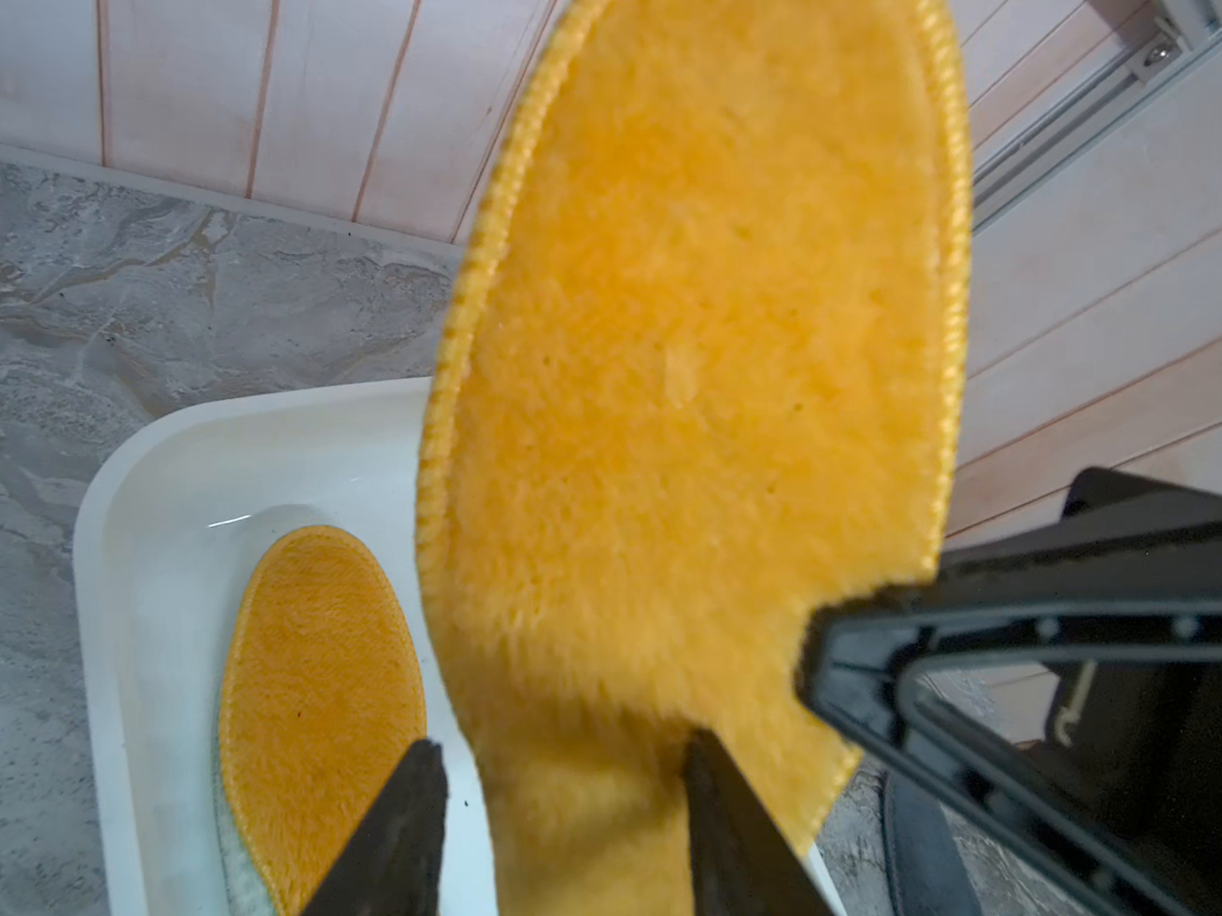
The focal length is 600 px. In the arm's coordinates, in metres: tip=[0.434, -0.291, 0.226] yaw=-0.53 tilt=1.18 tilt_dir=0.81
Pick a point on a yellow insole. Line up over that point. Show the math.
Yellow insole: at (321, 706)
Spot straight below the gripper: (316, 847)
Error right in the picture: about -0.014 m
Error up in the picture: about 0.042 m
Picture right, in the arm's axes = (cos(yaw), sin(yaw)) = (cos(-0.53), sin(-0.53)) = (0.863, -0.506)
Picture up, in the arm's axes = (-sin(yaw), cos(yaw)) = (0.506, 0.863)
Move = error right * picture right + error up * picture up = -0.014 * (0.863, -0.506) + 0.042 * (0.506, 0.863) = (0.009, 0.043) m
Target = tip + move = (0.434, -0.291) + (0.009, 0.043) = (0.443, -0.248) m
Length of the move = sqrt(0.009^2 + 0.043^2) = 0.044 m
Already lined up (within 0.02 m)? 0.044 >= 0.02, so no
